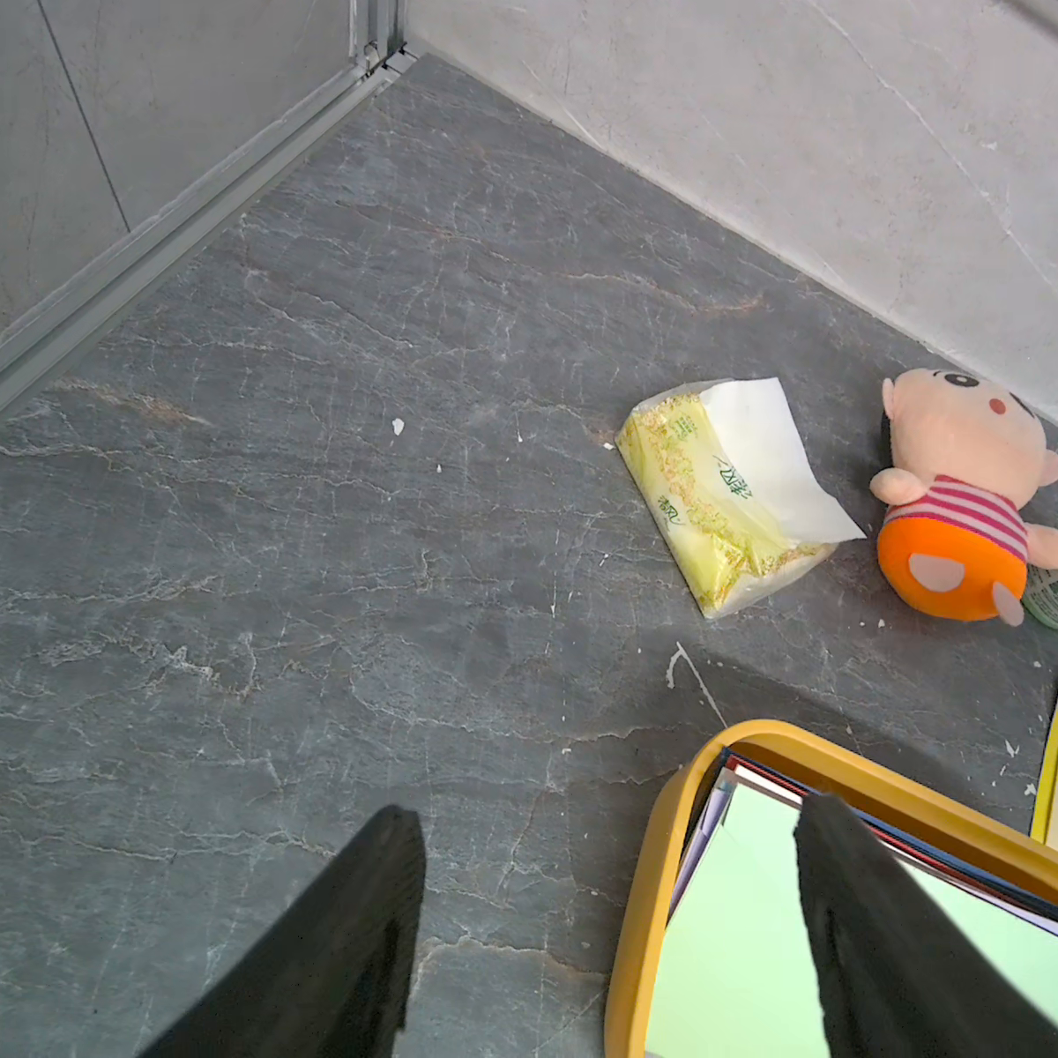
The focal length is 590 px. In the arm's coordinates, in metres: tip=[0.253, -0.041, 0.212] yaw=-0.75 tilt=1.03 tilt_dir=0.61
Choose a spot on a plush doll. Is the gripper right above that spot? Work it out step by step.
Plush doll: at (973, 460)
Where the gripper would land: (455, 861)
Gap right in the picture: about 0.297 m
Gap up in the picture: about 0.217 m
Picture right, in the arm's axes = (cos(yaw), sin(yaw)) = (cos(-0.75), sin(-0.75)) = (0.732, -0.682)
Picture up, in the arm's axes = (-sin(yaw), cos(yaw)) = (0.682, 0.732)
Move = gap right * picture right + gap up * picture up = 0.297 * (0.732, -0.682) + 0.217 * (0.682, 0.732) = (0.365, -0.044) m
Target = tip + move = (0.253, -0.041) + (0.365, -0.044) = (0.618, -0.085) m
Length of the move = sqrt(0.365^2 + (-0.044)^2) = 0.368 m
Lined up (within 0.02 m)? 0.368 >= 0.02, so no
